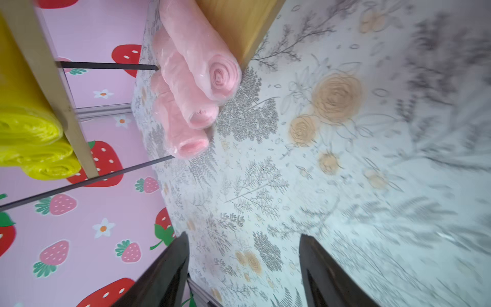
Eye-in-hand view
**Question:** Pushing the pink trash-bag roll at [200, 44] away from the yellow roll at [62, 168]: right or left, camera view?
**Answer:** right

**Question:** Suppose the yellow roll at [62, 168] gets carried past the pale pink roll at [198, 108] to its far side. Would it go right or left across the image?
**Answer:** right

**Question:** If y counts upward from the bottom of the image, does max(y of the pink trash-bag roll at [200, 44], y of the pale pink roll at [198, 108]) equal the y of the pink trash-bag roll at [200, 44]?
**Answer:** yes

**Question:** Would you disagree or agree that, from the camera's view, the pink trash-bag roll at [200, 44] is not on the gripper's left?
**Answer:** disagree

